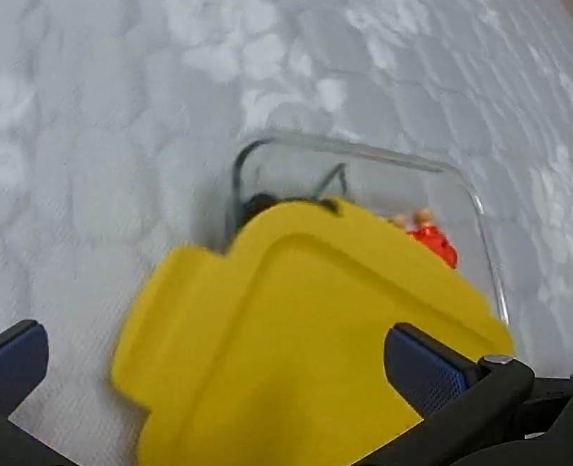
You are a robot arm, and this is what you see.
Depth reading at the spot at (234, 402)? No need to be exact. 19 cm
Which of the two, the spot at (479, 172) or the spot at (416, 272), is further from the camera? the spot at (479, 172)
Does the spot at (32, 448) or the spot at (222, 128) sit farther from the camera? the spot at (222, 128)
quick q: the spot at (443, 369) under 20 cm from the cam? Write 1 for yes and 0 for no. 1
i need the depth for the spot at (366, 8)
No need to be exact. 48 cm
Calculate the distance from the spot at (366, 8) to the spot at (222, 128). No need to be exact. 25 cm
